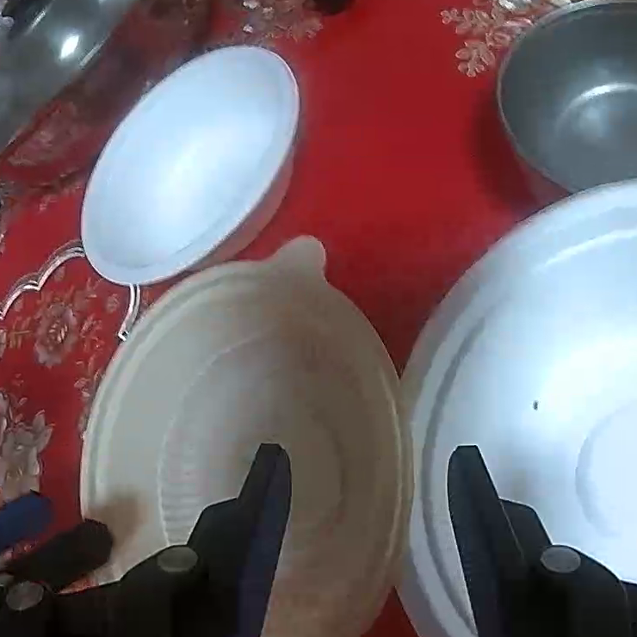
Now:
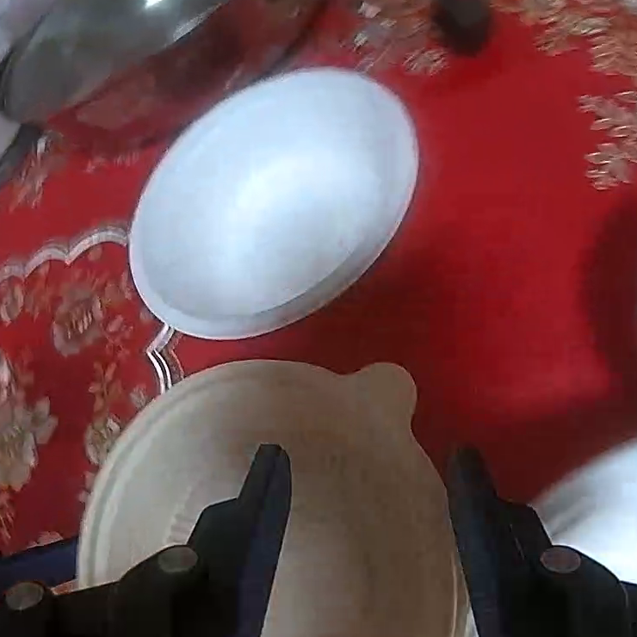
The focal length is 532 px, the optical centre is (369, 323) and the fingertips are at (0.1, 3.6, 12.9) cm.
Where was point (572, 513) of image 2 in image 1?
[479, 303]
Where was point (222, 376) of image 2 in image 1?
[174, 298]
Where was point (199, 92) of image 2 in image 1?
[117, 110]
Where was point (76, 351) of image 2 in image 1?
[59, 360]
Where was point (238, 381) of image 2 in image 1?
[189, 299]
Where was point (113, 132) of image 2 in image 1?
[52, 165]
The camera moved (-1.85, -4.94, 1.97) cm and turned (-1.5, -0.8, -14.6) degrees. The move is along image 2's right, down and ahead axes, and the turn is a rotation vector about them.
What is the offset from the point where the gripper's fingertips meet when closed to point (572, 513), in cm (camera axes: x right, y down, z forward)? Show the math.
In image 1: (479, 303)
Lens distortion: too large to triangulate
Estimated depth ≈ 12.0 cm
Right of the camera ≈ 5.1 cm
Down from the camera ≈ 4.8 cm
From the fingertips = (right, down, depth) - fingertips = (5.1, 4.8, 12.0) - (0.1, 3.6, 12.9) = (5.0, 1.2, -0.9) cm
Between the fingers? maybe
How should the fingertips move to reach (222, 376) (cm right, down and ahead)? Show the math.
In image 1: (174, 298)
Lens distortion: small
With the camera's turn undone = (174, 298) rotated by (1.5, 0.8, 14.6) degrees = (196, 237)
Disparity in y = 237 - 376 = -139 px
Pixels from centre = 237 - 323 = -86 px
Depth = (focal length · move down - pixels from centre · move ahead) / disparity = (532 · (-4.94) - (-86) · 1.97) / (-139) = (-2628.08 - (-169.42)) / (-139) = -2458.66 / (-139) = 17.7 cm
Right of the camera = (x - centre x) · depth / focal length = (222 - 369) · 17.7 / 532 = -4.9 cm
Down from the camera = (y - centre y) · depth / focal length = (376 - 323) · 17.7 / 532 = 1.8 cm
From the fingertips = (right, down, depth) - fingertips = (-4.9, 1.8, 17.7) - (0.1, 3.6, 12.9) = (-5.0, -1.8, 4.8) cm
Between the fingers? no
